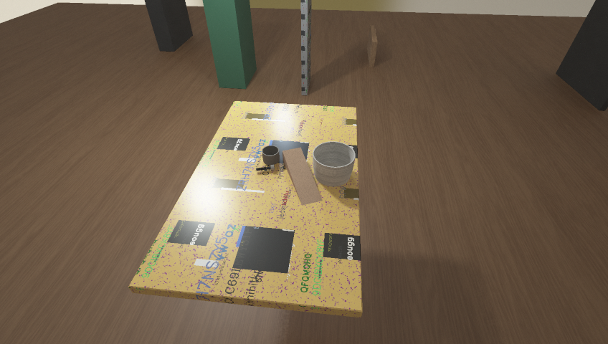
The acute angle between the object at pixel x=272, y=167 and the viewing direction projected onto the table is 81°.
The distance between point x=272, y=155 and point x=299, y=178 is 5 inches.
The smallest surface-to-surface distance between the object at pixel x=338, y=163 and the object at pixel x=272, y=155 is 5 inches.
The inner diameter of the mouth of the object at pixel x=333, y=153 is 5 inches.
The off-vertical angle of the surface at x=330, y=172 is 2°.
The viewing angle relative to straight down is 49°.
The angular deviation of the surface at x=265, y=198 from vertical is 90°.
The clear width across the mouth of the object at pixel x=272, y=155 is 2 inches.
